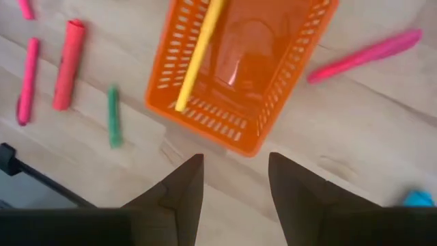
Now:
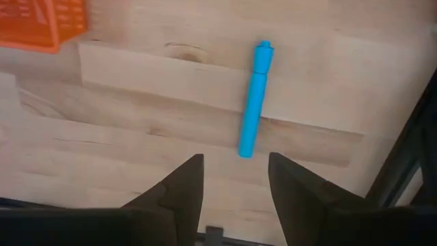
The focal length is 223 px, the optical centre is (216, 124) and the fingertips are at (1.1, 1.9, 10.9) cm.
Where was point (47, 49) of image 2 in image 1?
[247, 154]
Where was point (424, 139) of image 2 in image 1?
out of view
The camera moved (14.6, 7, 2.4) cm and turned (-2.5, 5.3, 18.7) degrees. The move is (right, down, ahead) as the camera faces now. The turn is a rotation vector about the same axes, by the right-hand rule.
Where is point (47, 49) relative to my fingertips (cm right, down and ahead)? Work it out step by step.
In image 1: (247, 154)
Lens distortion: small
Without the rotation = (247, 154) rotated by (2.5, -5.3, -18.7) degrees = (233, 136)
Shift in x = 233 - 47 = 186 px
Pixels from centre = 233 - 216 = 17 px
Depth = (focal length · move right - pixels from centre · move ahead) / shift = (223 · 14.6 - 17 · 2.4) / 186 = (3255.8 - 40.8) / 186 = 3215 / 186 = 17.3 cm
Right of the camera ≈ -13.3 cm
Down from the camera ≈ -5.9 cm
Offset = (right, down, depth) - fingertips = (-13.3, -5.9, 17.3) - (1.1, 1.9, 10.9) = (-14.4, -7.8, 6.4) cm
If I closed now, would that point be between the fingertips? no
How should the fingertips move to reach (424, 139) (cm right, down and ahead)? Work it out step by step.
In image 1: out of view, so can't triangulate
Estimated depth ≈ 22.4 cm
Right of the camera ≈ 21.1 cm
Down from the camera ≈ 1.5 cm
Offset = (right, down, depth) - fingertips = (21.1, 1.5, 22.4) - (1.1, 1.9, 10.9) = (20.0, -0.4, 11.5) cm
If I closed now, would that point be between the fingertips? no
